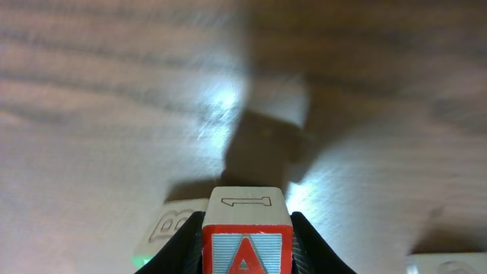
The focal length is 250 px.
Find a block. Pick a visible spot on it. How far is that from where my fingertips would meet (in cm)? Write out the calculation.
Where the fingertips would meet: at (242, 224), depth ≈ 9.5 cm
Block: at (247, 224), depth ≈ 7.8 cm
Forward = object depth - fingertip depth = 7.8 - 9.5 = -1.7 cm
Right of the fingertips ≈ 0.2 cm
Down from the fingertips ≈ -0.6 cm
Total distance = sqrt(forward^2 + right^2 + down^2) = sqrt((-1.7)^2 + 0.2^2 + (-0.6)^2) = 1.8 cm
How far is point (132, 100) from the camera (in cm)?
9.8
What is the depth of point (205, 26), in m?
0.079
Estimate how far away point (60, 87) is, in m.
0.102
